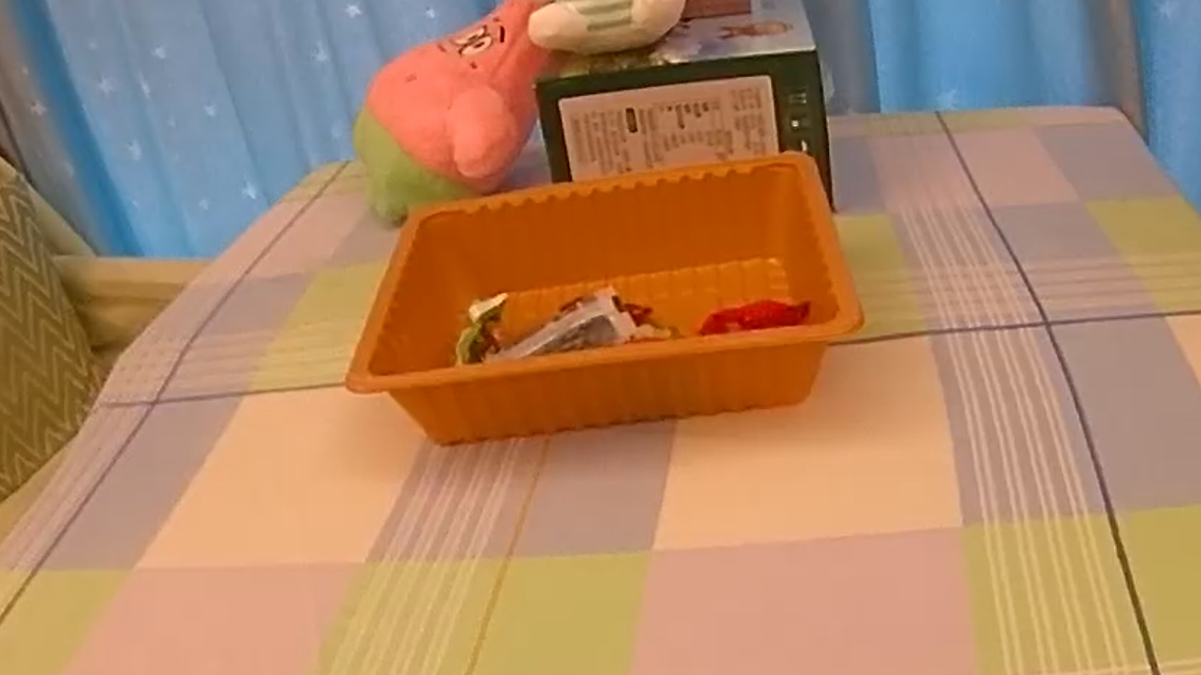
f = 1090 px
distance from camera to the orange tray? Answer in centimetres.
70.9cm.
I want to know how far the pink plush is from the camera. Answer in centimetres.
81.3cm.
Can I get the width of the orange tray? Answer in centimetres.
27.1cm.
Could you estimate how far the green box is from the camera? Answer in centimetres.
72.4cm.
